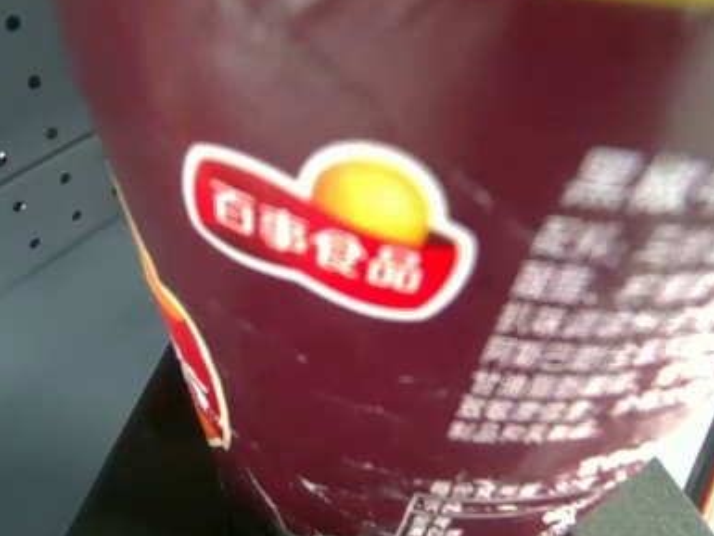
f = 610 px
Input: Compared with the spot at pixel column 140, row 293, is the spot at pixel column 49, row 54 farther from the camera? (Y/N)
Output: N
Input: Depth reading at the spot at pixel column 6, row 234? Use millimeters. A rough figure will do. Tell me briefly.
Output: It's about 244 millimeters away.
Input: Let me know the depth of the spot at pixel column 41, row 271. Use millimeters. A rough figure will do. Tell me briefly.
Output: Depth: 272 millimeters.
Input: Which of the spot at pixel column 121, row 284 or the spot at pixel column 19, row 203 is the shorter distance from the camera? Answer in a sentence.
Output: The closer one is the spot at pixel column 19, row 203.
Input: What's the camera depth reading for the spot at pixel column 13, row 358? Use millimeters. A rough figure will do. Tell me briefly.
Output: Roughly 251 millimeters from the viewpoint.
